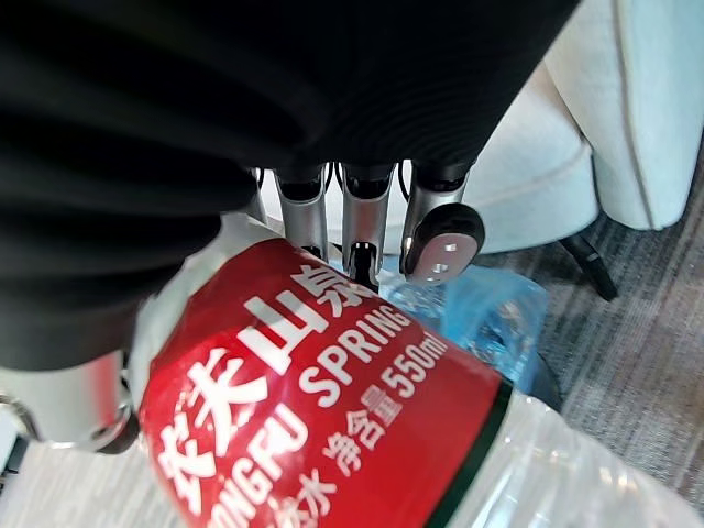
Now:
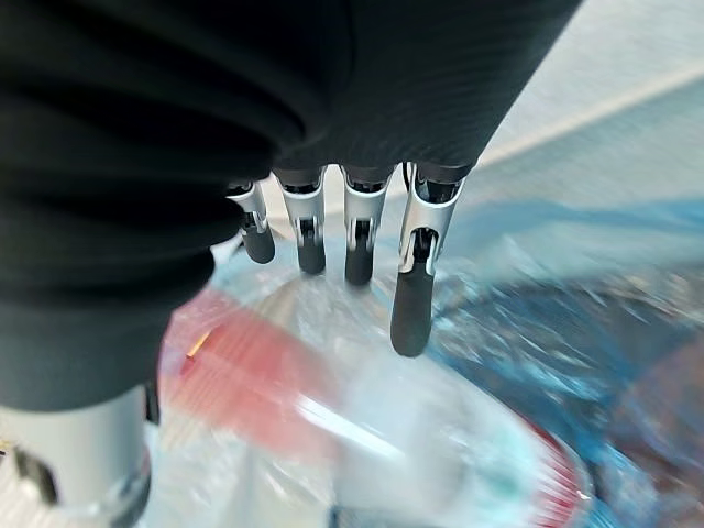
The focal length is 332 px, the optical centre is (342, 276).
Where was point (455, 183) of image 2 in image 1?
on the gripper
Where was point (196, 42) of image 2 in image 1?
on the gripper
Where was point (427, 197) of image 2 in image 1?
on the gripper
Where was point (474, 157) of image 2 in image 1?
on the gripper
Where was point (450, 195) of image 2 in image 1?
on the gripper
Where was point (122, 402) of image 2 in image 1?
on the gripper
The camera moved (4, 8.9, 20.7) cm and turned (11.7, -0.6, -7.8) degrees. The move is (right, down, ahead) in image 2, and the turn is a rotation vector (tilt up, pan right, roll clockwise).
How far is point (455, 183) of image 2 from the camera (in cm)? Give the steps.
Match in image 1: it moves with the camera, so can't triangulate
Estimated depth ≈ 9.4 cm
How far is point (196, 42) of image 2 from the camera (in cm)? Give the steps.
Match in image 1: it moves with the camera, so can't triangulate
Estimated depth ≈ 4.1 cm
